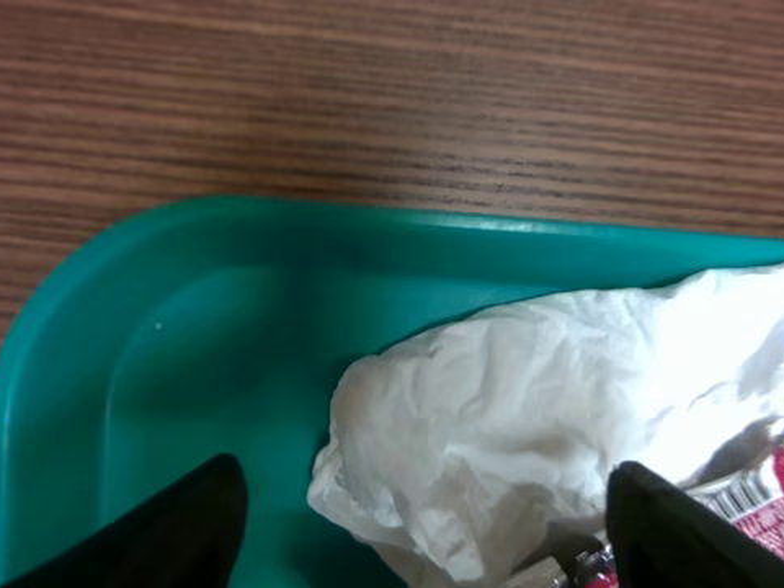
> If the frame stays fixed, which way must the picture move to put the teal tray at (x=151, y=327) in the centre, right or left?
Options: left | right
right
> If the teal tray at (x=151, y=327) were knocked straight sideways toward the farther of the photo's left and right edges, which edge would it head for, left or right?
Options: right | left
right
